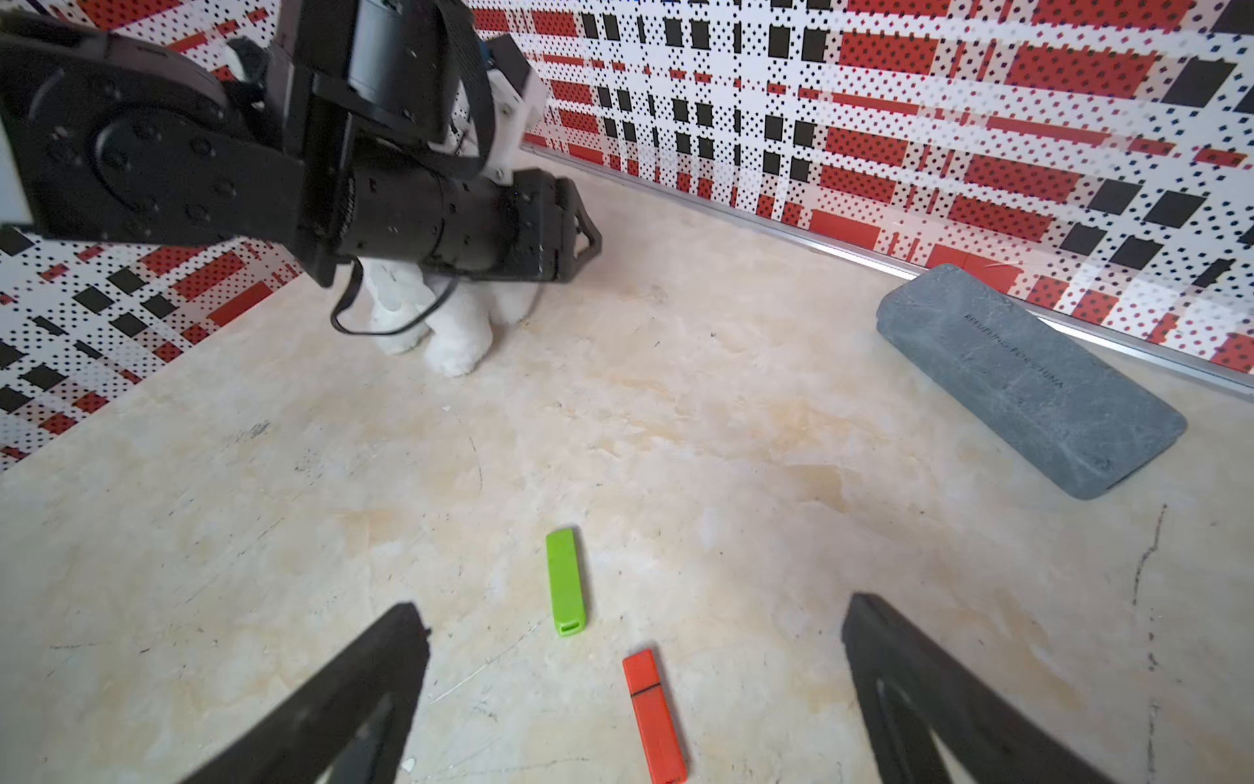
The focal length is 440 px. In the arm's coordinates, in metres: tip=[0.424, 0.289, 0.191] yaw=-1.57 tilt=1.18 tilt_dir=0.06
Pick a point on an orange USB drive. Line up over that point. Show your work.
Orange USB drive: at (659, 739)
Where the gripper would land: (680, 728)
Gap right in the image: about -0.010 m
Gap up in the image: about -0.004 m
Image right, in the arm's axes = (cos(yaw), sin(yaw)) = (cos(-1.57), sin(-1.57)) = (0.001, -1.000)
Image up, in the arm's axes = (-sin(yaw), cos(yaw)) = (1.000, 0.001)
Move = gap right * image right + gap up * image up = -0.010 * (0.001, -1.000) + (-0.004) * (1.000, 0.001) = (-0.004, 0.010) m
Target = tip + move = (0.424, 0.289) + (-0.004, 0.010) = (0.420, 0.299) m
Distance to move = sqrt((-0.004)^2 + 0.010^2) = 0.011 m
Lined up to begin with (within 0.02 m)? 0.011 < 0.02, so yes
